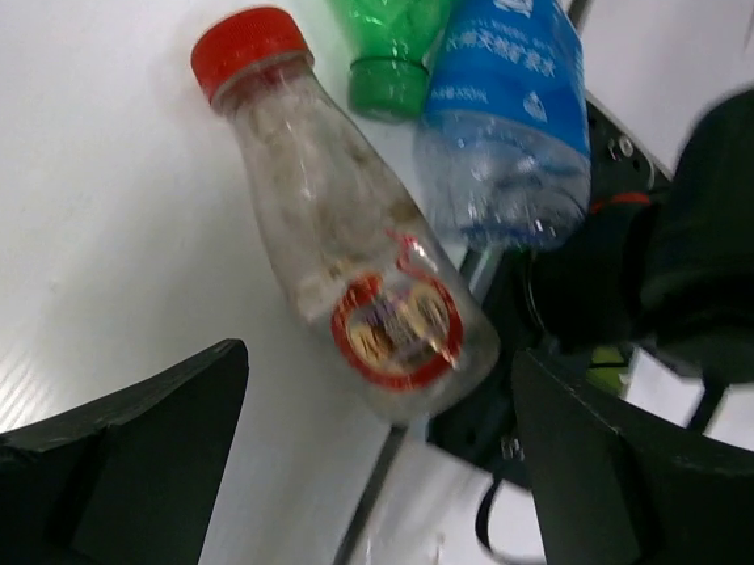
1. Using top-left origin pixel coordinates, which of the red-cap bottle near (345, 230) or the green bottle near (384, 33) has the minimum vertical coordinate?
the green bottle
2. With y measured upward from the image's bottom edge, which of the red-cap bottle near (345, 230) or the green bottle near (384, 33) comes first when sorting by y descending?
the green bottle
